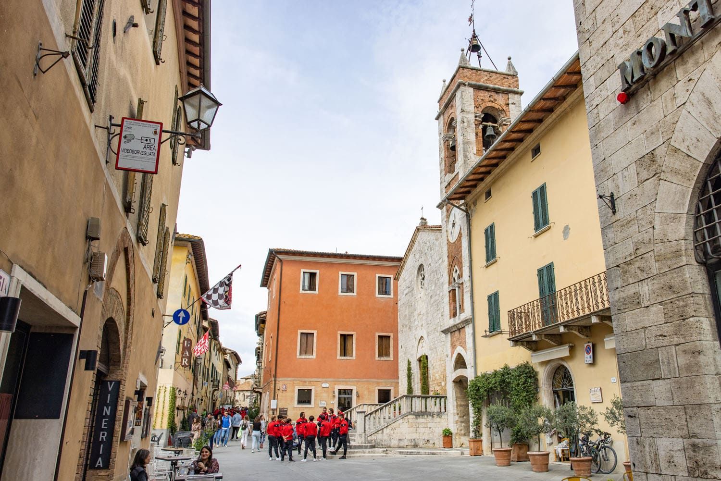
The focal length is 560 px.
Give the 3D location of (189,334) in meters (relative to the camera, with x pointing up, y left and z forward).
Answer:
(-5.21, 9.50, 30.97)

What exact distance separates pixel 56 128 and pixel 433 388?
22.3 m

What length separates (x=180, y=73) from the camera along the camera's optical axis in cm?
1330

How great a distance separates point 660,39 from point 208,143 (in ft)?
42.6

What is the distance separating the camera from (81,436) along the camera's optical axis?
662cm

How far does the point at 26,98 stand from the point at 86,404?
424cm

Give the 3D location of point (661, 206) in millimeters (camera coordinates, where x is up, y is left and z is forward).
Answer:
(347, -3058, 5664)

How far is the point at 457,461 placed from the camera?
16703 millimetres

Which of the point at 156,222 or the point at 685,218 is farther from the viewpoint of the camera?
the point at 156,222

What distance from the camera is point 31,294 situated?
14.1 ft

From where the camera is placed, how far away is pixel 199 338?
37781 millimetres

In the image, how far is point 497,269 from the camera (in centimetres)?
1878

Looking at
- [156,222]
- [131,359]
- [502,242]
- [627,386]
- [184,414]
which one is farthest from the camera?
[184,414]

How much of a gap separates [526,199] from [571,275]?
139 inches

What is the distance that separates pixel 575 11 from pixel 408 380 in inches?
934

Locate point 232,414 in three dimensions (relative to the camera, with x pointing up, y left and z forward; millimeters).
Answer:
(-9435, 6901, 30109)

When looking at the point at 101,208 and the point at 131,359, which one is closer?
the point at 101,208

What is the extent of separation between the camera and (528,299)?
16703mm

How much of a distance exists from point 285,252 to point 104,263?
94.9 feet

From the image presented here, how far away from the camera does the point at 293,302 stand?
34.5 metres

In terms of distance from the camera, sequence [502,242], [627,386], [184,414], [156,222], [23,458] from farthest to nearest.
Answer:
[184,414] > [502,242] > [156,222] > [627,386] > [23,458]

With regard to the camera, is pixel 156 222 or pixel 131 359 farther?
pixel 156 222

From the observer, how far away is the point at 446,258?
2333 cm
